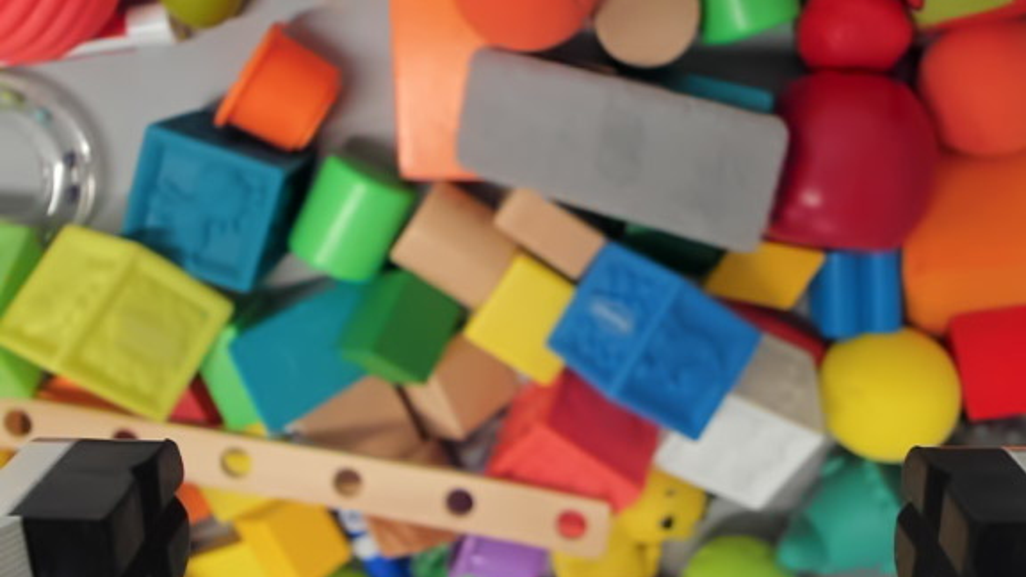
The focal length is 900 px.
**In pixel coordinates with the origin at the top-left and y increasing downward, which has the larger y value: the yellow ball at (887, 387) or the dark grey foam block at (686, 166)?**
The yellow ball.

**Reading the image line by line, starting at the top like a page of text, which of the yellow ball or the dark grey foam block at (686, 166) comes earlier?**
The dark grey foam block.

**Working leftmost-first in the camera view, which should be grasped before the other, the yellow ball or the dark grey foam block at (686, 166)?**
The dark grey foam block.

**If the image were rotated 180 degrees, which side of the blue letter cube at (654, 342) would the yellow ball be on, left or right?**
Left.

